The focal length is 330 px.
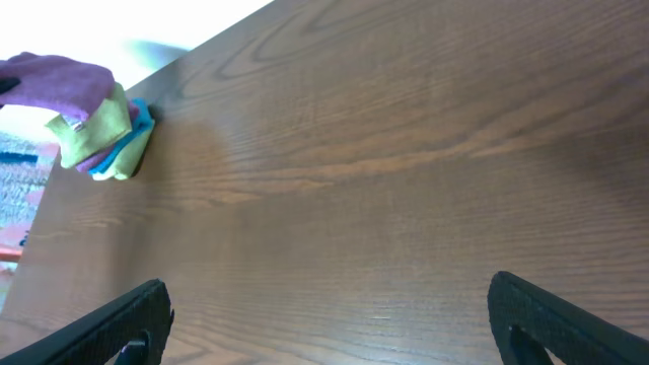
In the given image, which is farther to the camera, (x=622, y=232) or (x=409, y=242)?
(x=409, y=242)

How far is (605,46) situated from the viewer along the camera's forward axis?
251 mm

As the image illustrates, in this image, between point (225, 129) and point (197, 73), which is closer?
point (225, 129)

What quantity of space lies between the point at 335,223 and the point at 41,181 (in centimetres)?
126.0

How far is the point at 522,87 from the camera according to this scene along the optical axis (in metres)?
0.276

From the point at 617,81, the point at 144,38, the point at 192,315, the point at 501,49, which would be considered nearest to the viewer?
the point at 617,81

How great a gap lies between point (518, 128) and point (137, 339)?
29.2 cm

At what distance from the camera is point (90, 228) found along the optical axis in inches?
26.27

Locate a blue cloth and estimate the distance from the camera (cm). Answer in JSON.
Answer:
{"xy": [140, 122], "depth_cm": 62.3}

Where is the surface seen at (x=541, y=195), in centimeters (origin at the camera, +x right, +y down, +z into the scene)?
(16.4, 1.1, 24.4)

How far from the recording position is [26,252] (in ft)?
2.754

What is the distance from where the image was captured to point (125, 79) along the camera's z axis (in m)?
0.796

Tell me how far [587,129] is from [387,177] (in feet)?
0.521

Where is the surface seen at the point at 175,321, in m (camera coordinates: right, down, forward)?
(-0.192, 0.186, 0.431)

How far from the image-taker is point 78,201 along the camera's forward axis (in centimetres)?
75.1

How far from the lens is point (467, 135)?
0.953 ft

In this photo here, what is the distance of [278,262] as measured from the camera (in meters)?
0.365

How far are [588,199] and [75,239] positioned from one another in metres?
0.858
